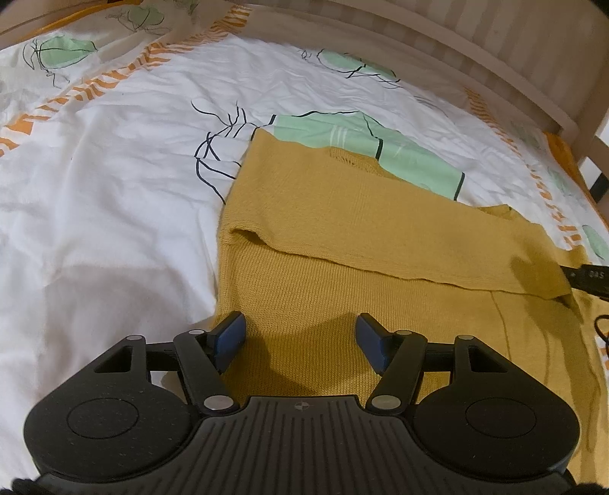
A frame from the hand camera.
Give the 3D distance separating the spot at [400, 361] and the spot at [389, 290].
About 10.0 centimetres.

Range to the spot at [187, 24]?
About 56.6 centimetres.

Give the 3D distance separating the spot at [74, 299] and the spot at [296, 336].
About 12.7 centimetres.

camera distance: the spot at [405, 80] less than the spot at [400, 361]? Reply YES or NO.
NO.

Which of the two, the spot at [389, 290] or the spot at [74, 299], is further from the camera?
The spot at [389, 290].

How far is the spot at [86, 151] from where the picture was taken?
About 19.0 centimetres.

